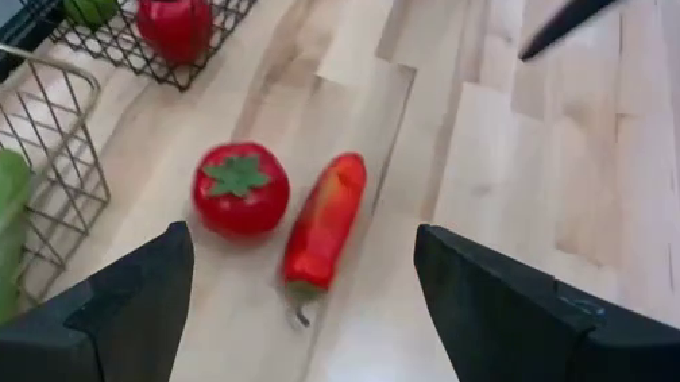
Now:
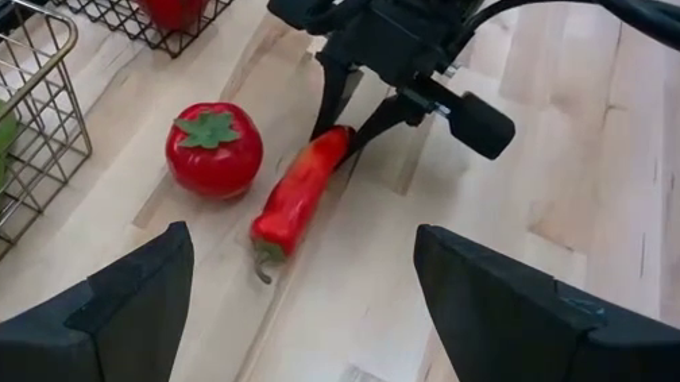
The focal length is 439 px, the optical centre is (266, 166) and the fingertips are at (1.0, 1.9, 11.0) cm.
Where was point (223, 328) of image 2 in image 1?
[266, 375]
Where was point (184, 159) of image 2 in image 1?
[213, 205]
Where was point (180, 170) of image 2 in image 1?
[208, 215]
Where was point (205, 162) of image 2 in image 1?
[236, 207]
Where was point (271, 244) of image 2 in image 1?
[305, 284]
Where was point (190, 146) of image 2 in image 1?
[221, 193]
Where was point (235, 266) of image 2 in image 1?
[271, 310]
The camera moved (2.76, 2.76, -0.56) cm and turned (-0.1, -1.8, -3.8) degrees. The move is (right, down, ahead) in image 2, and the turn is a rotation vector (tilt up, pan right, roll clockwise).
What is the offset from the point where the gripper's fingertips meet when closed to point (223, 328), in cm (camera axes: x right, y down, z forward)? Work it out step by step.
Match in image 1: (266, 375)
Lens distortion: small
With the camera's turn undone = (266, 375) rotated by (0.1, 1.8, 3.8) degrees = (266, 374)
Parallax in y = 374 − 328 = 46 px
Pixels from centre = 374 − 166 = 208 px
Depth = (focal length × move down − pixels from centre × move ahead) ÷ parallax = (439 × 2.76 − 208 × (-0.56)) ÷ 46 = (1211.64 − (-116.48)) ÷ 46 = 1328.12 ÷ 46 = 28.9 cm
Right of the camera ≈ -2.9 cm
Down from the camera ≈ 10.8 cm
Offset = (right, down, depth) − fingertips = (-2.9, 10.8, 28.9) − (1.0, 1.9, 11.0) = (-3.9, 8.9, 17.9) cm
Would closing now pinch that exact spot? no
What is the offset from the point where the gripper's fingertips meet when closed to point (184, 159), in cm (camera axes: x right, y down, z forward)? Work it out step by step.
Match in image 1: (213, 205)
Lens distortion: small
With the camera's turn undone = (213, 205) rotated by (0.1, 1.8, 3.8) degrees = (225, 201)
Parallax in y = 201 − 159 = 42 px
Pixels from centre = 201 − 166 = 35 px
Depth = (focal length × move down − pixels from centre × move ahead) ÷ parallax = (439 × 2.76 − 35 × (-0.56)) ÷ 42 = (1211.64 − (-19.6)) ÷ 42 = 1231.24 ÷ 42 = 29.3 cm
Right of the camera = (x − centre x) × depth ÷ focal length = (184 − 266) × 29.3 ÷ 439 = -5.5 cm
Down from the camera = (y − centre y) × depth ÷ focal length = (159 − 166) × 29.3 ÷ 439 = -0.5 cm
Offset = (right, down, depth) − fingertips = (-5.5, -0.5, 29.3) − (1.0, 1.9, 11.0) = (-6.5, -2.4, 18.3) cm
Would closing now pinch that exact spot? no
